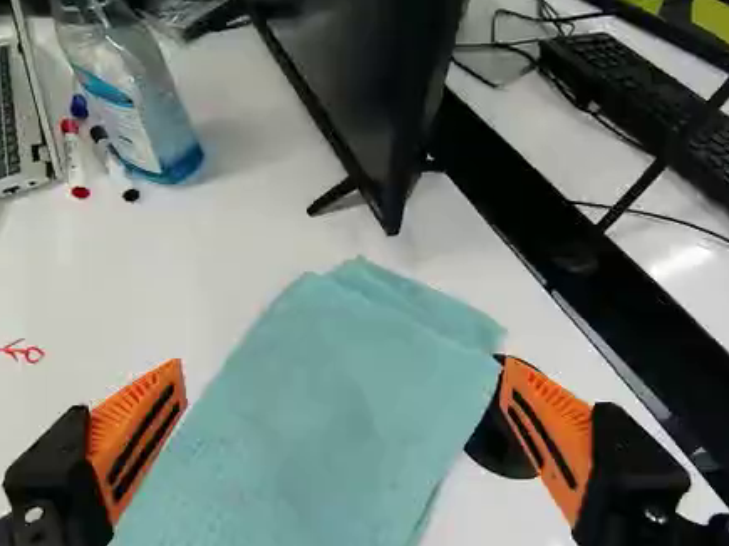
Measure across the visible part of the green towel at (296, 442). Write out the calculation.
Actual span: about 17.9 cm
Endpoints: (206, 387), (426, 522)
Apparent span = sqrt((426 - 206)^2 + (522 - 387)^2) = 258 px
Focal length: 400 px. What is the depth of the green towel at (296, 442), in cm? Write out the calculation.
Distance = focal length * actual span / apparent span = 400 * 17.9 / 258 = 27.8 cm
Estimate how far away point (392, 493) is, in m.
0.258
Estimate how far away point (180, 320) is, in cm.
34.1
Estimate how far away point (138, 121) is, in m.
0.351
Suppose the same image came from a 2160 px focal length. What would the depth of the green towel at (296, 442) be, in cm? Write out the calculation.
Distance = focal length * actual span / apparent span = 2160 * 17.9 / 258 = 149.9 cm
